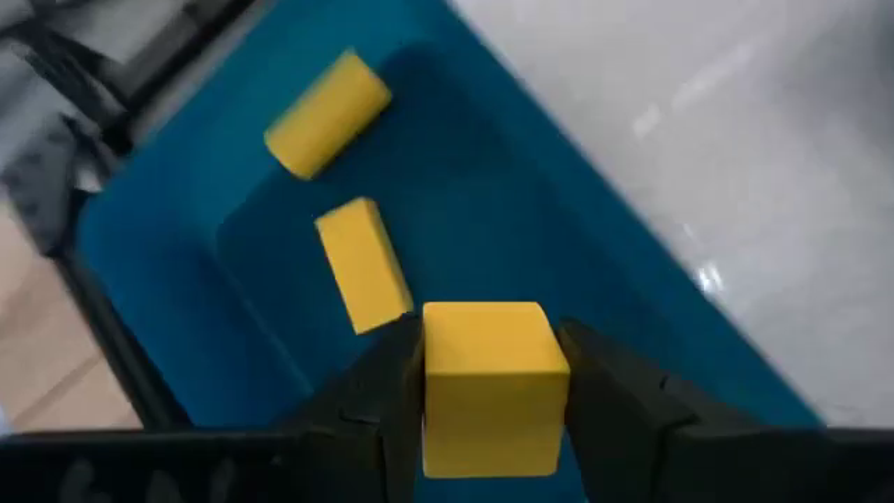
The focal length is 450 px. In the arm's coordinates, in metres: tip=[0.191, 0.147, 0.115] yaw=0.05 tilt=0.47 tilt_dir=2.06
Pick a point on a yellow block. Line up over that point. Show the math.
Yellow block: pixel (497, 372)
Where the gripper would land: (492, 334)
Gap right in the image ≈ 0.003 m
Gap up in the image ≈ -0.005 m
Image right, in the arm's axes = (cos(yaw), sin(yaw)) = (cos(0.05), sin(0.05)) = (0.999, 0.050)
Image up, in the arm's axes = (-sin(yaw), cos(yaw)) = (-0.050, 0.999)
Move = gap right * image right + gap up * image up = 0.003 * (0.999, 0.050) + (-0.005) * (-0.050, 0.999) = (0.003, -0.005) m
Target = tip + move = (0.191, 0.147) + (0.003, -0.005) = (0.194, 0.142) m
Length of the move = sqrt(0.003^2 + (-0.005)^2) = 0.006 m
Lined up before moving (within 0.02 m)? 0.006 < 0.02, so yes
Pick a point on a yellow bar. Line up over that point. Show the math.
Yellow bar: pixel (365, 264)
Where the gripper would land: (492, 334)
Gap right in the image ≈ -0.082 m
Gap up in the image ≈ 0.024 m
Image right, in the arm's axes = (cos(yaw), sin(yaw)) = (cos(0.05), sin(0.05)) = (0.999, 0.050)
Image up, in the arm's axes = (-sin(yaw), cos(yaw)) = (-0.050, 0.999)
Move = gap right * image right + gap up * image up = -0.082 * (0.999, 0.050) + 0.024 * (-0.050, 0.999) = (-0.083, 0.020) m
Target = tip + move = (0.191, 0.147) + (-0.083, 0.020) = (0.108, 0.167) m
Length of the move = sqrt((-0.083)^2 + 0.020^2) = 0.085 m
Lined up before moving (within 0.02 m)? 0.085 >= 0.02, so no
